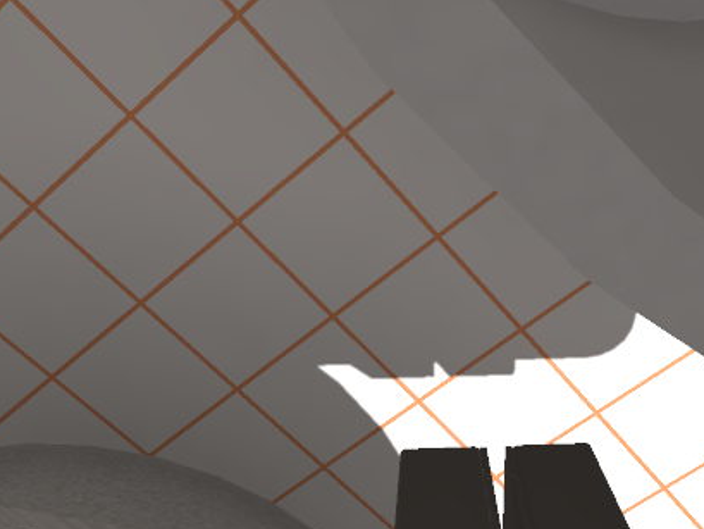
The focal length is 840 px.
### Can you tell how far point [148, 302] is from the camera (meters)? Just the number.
0.116

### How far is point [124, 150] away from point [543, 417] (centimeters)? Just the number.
6.9

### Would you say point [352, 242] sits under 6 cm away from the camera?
no

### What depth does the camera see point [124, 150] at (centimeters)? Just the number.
10.7

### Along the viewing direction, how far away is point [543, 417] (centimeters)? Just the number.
12.2

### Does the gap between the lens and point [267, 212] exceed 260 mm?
no

